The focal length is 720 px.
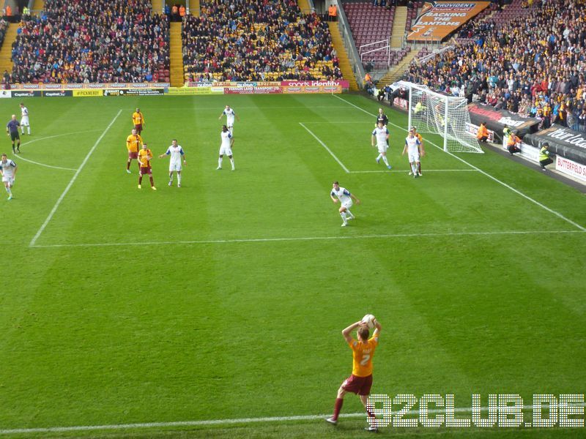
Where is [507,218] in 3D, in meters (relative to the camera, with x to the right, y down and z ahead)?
(6.60, -0.03, 22.17)

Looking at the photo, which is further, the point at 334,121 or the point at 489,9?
the point at 489,9

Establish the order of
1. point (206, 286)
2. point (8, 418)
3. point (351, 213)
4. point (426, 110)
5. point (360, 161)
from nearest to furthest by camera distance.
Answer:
point (8, 418), point (206, 286), point (351, 213), point (360, 161), point (426, 110)

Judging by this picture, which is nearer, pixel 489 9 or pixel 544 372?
pixel 544 372

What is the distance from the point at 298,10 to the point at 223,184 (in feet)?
156

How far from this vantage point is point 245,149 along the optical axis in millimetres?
33781

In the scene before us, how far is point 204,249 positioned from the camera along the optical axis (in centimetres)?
1916

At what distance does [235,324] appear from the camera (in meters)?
14.5

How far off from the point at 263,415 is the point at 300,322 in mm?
3561

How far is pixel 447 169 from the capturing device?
29.5 m

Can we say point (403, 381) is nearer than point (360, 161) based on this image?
Yes

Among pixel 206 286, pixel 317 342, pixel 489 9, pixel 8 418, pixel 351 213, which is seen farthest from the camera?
pixel 489 9

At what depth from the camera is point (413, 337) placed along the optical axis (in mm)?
13938

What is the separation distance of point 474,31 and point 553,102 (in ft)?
77.8

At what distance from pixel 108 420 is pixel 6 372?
2610mm

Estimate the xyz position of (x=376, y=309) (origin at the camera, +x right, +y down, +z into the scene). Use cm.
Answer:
(178, 190, 1525)

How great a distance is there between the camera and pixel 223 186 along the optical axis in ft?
86.7

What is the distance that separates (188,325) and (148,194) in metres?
11.6

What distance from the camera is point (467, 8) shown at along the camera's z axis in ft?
213

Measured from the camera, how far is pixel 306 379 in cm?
1238

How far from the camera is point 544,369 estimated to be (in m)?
12.6

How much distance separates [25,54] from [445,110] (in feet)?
139

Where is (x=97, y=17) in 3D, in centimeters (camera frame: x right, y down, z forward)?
(-1815, -1869, 6669)
